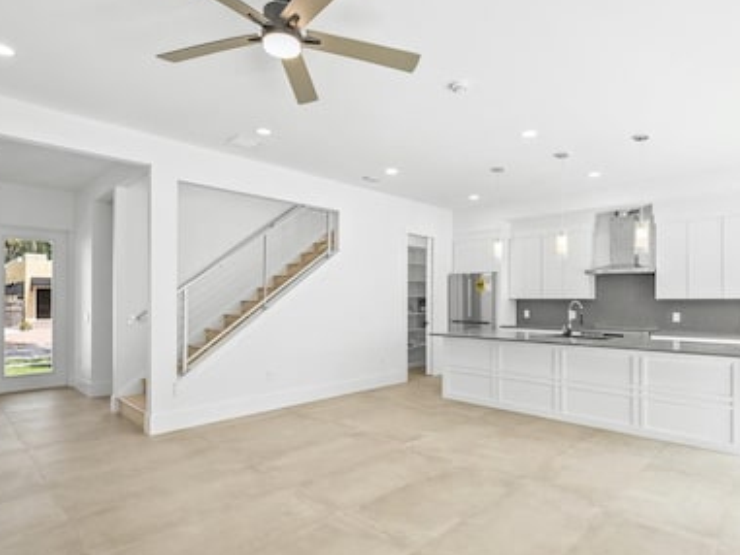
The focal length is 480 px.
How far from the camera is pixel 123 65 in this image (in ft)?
11.7

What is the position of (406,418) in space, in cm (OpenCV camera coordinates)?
(45, 163, 538)

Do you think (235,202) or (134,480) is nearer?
(134,480)

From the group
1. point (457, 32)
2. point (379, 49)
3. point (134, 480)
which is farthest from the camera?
point (134, 480)

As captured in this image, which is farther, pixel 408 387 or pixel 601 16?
pixel 408 387

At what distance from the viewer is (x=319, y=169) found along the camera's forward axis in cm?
624

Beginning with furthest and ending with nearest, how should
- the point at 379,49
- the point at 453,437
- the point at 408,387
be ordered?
the point at 408,387, the point at 453,437, the point at 379,49

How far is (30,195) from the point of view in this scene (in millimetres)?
7627

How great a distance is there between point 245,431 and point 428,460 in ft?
6.76

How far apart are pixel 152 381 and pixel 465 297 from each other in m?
5.24

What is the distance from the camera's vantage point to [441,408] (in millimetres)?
5807

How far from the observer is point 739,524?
2672mm

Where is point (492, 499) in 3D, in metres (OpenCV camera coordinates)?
(0.84, 1.52, 3.12)

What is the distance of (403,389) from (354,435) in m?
2.51

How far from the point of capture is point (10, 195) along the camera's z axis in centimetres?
748

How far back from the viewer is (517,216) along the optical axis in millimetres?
7893

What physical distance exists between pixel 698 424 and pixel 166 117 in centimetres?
563

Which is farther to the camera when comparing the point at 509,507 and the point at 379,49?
the point at 509,507

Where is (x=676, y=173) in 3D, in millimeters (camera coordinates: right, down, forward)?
(3995, -1337, 5920)

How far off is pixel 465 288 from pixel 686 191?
3.70 m

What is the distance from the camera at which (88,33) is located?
10.4ft

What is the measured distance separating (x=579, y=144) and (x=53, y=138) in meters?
5.03

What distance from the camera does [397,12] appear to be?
2.75m
